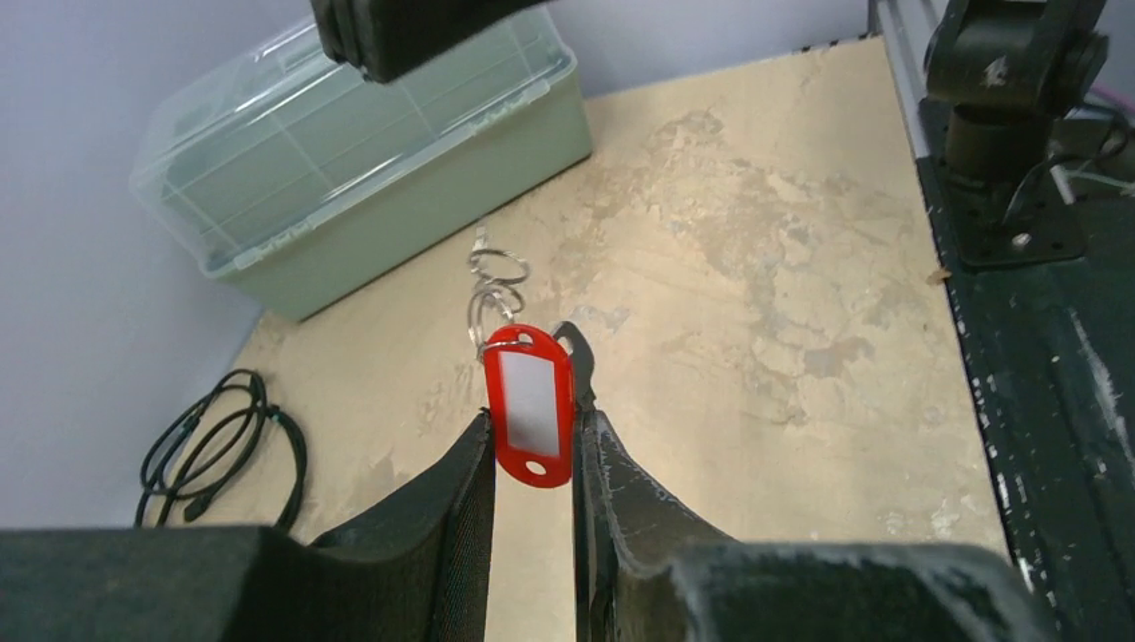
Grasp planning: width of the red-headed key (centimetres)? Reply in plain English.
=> A gripper closing on the red-headed key needs an opening of about 2.2cm.
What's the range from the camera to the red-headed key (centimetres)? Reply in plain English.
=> The estimated depth of the red-headed key from the camera is 13.3cm.
